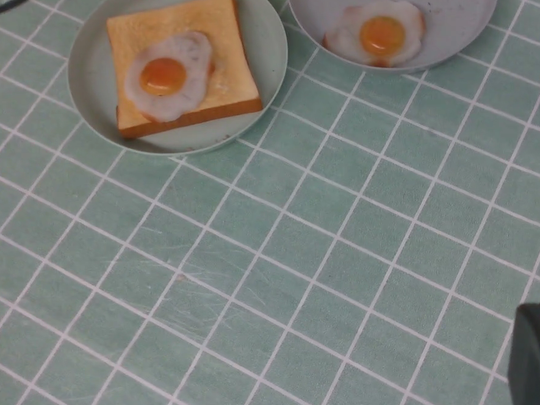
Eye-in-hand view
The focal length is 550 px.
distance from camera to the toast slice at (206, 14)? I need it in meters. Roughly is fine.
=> roughly 0.48 m
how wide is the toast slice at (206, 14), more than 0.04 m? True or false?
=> true
